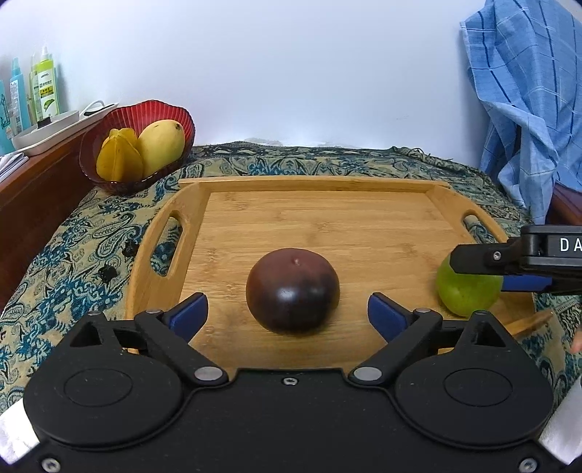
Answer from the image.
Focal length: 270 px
Q: In terms of distance from the camera, is the mango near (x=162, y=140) closer or farther than the dark purple fruit near (x=291, y=286)?
A: Farther
Q: Left or right: which way does the mango travel to reach the green apple in this shot?
A: Right
Q: If someone slid the wooden tray near (x=385, y=234) over to the red bowl near (x=136, y=117), would it travel up or down in the frame?
A: Up
Q: Horizontally, relative to the wooden tray near (x=385, y=234), is the dark purple fruit near (x=291, y=286) left or right in the picture?
A: Left
Q: From the camera's view, to reach the red bowl near (x=136, y=117), which way must the green apple travel horizontally?
A: Left
Q: Compared with 0.1 m, is the dark purple fruit near (x=291, y=286) wider?
A: No
Q: The mango stays put while the green apple is moved to it. Is that move closer to the camera or farther from the camera?
A: Farther
Q: Measured from the camera, is the dark purple fruit near (x=291, y=286) farther or closer than the wooden tray near (x=385, y=234)?
A: Closer
